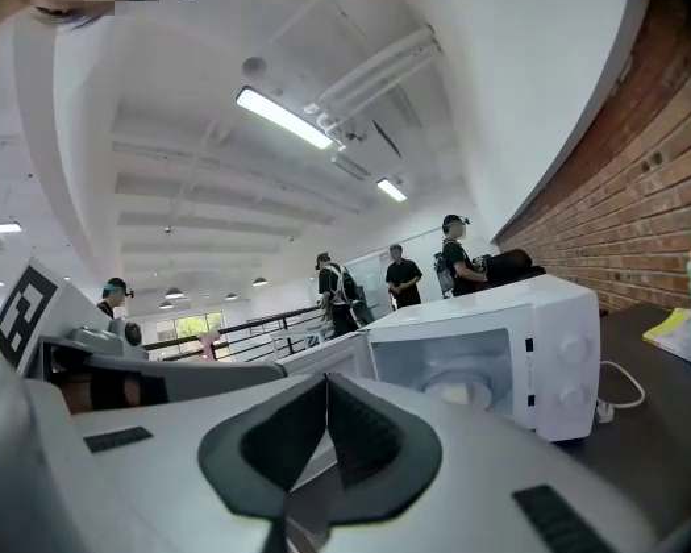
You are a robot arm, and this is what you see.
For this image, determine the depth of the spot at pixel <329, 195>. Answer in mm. 4300 mm
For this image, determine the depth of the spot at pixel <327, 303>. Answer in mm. 2415 mm
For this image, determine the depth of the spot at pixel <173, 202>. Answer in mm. 2627 mm
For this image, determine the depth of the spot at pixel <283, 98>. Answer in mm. 1600 mm
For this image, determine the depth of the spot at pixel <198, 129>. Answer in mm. 1676 mm
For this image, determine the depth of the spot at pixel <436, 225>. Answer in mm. 4429 mm
